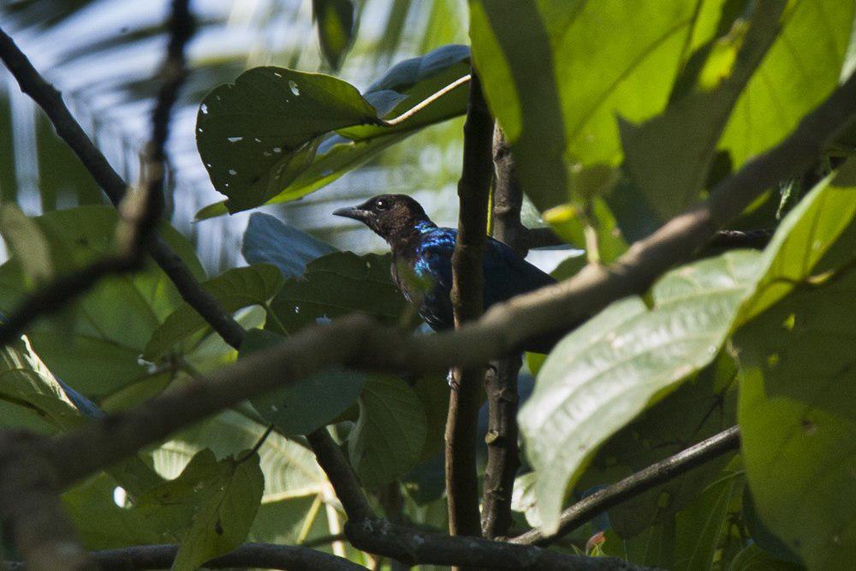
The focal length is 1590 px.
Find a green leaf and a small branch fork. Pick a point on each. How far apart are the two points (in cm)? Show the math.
Green leaf: pixel (627, 367), depth ~ 87.2 cm
Small branch fork: pixel (469, 312), depth ~ 125.5 cm
Offset across the image ~ 8.0 cm
Depth offset = 125.5 - 87.2 = 38.3 cm
Straight-line distance = sqrt(offset across the image**2 + depth offset**2) = sqrt(8.0**2 + 38.3**2) = 39.1 cm
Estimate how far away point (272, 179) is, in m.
1.382
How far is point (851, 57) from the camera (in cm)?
97.6
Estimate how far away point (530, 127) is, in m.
0.919
